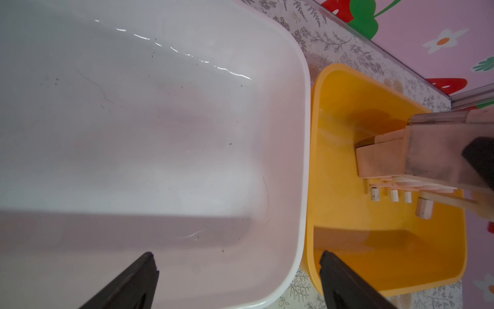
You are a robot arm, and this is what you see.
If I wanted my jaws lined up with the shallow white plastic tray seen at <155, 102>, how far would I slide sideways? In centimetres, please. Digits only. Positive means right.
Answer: -9.3
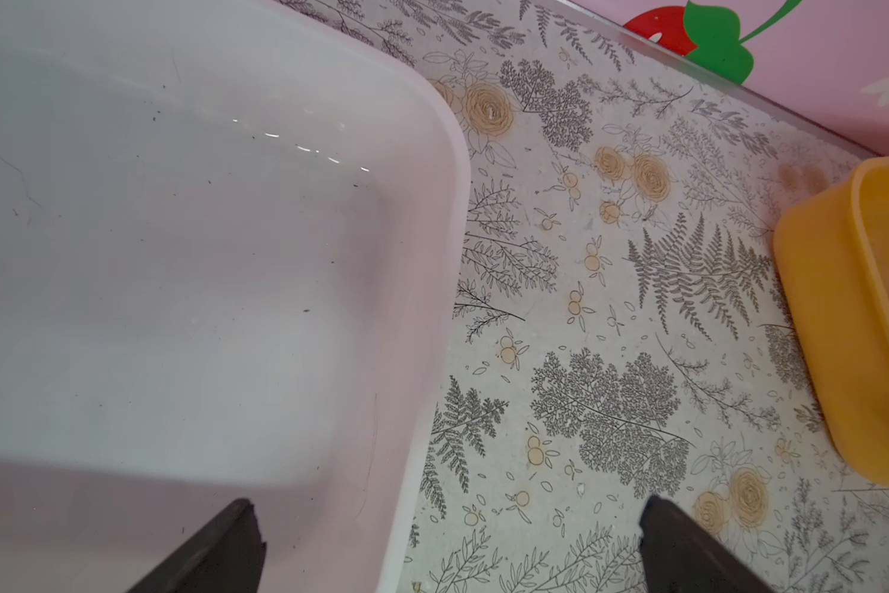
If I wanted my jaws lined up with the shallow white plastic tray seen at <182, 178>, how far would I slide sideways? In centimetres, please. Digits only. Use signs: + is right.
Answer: -14.5
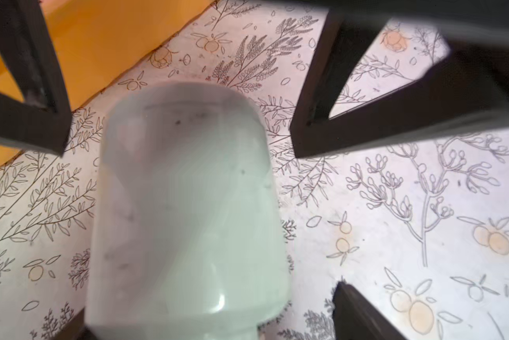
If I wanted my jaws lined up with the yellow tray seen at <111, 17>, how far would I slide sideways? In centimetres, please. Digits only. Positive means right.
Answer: -5.9
